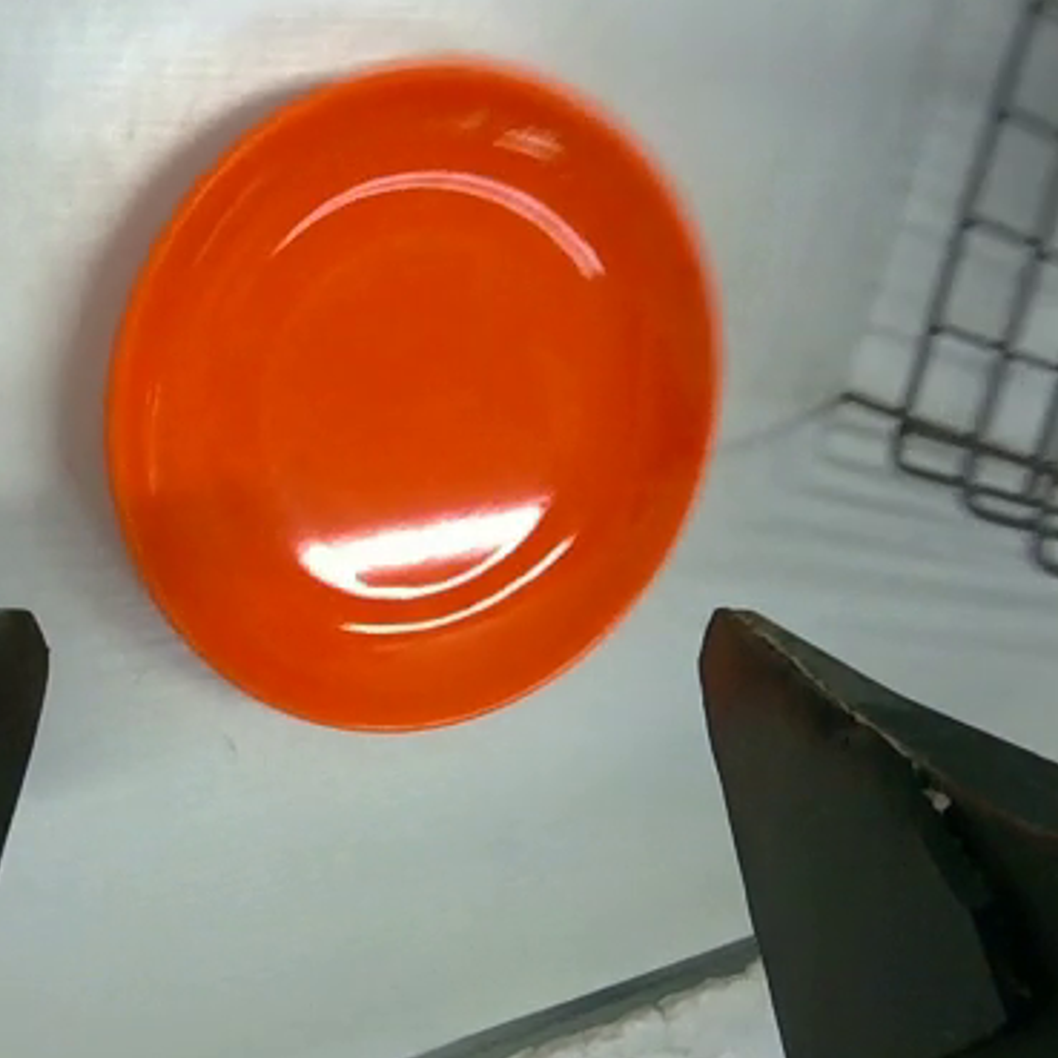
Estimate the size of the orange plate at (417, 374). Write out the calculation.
Actual size ≈ 14.8 cm
Opposite edges: (180, 629), (646, 163)
Apparent size = √((646 − 180)² + (629 − 163)²) = 659 px
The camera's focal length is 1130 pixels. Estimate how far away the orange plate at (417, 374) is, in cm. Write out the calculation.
Distance from the camera = focal length × actual size ÷ apparent size = 1130 × 14.8 ÷ 659 = 25.4 cm
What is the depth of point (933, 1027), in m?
0.08
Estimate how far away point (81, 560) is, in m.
0.24
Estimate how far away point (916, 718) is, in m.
0.10
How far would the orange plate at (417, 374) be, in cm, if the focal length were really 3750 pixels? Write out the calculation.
Distance from the camera = focal length × actual size ÷ apparent size = 3750 × 14.8 ÷ 659 = 84.2 cm
